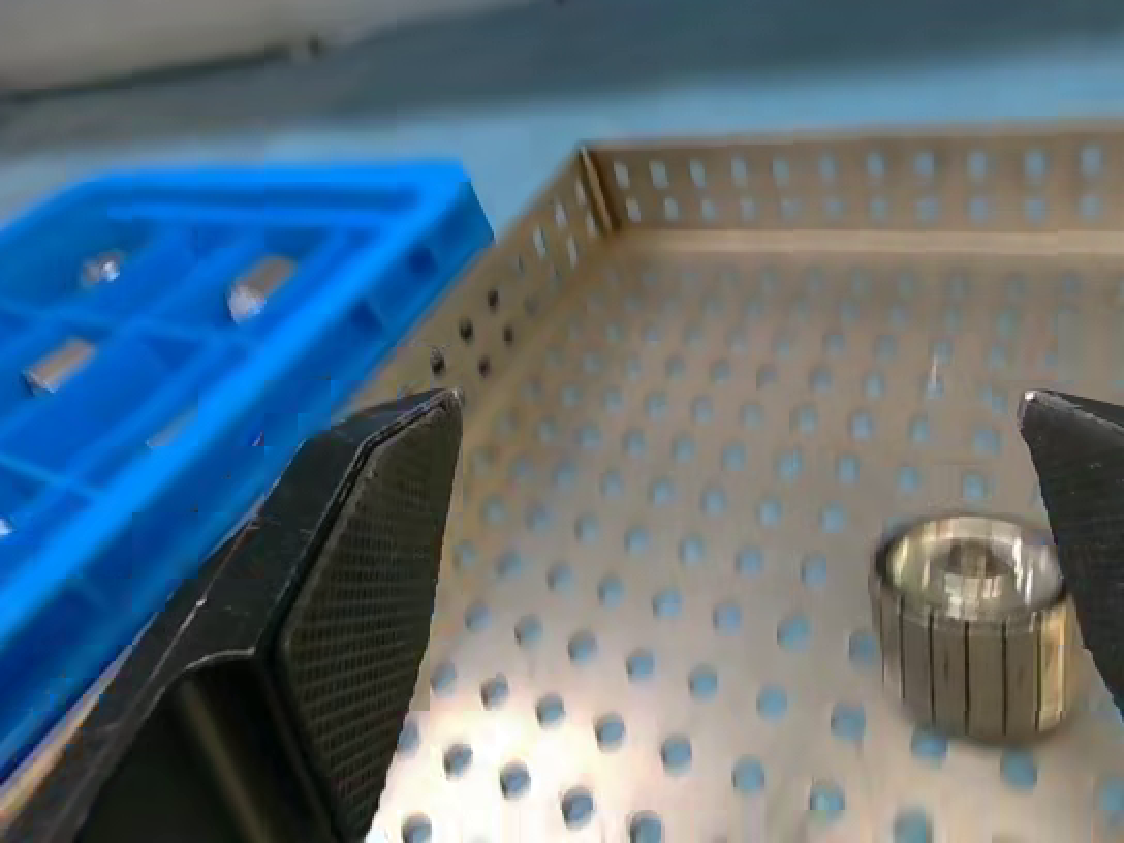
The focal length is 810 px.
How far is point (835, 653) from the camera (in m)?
0.16
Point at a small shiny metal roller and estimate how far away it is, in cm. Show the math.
Pixel: (972, 604)
Endpoints: (959, 516), (994, 740)
Span in pixels = sqrt((994 - 959)**2 + (740 - 516)**2) = 227 px
Physical span ~ 3.9 cm
Depth = focal length * physical span / span in pixels = 810 * 3.9 / 227 = 13.9 cm
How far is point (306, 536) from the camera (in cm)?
6.4
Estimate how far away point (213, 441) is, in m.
0.18
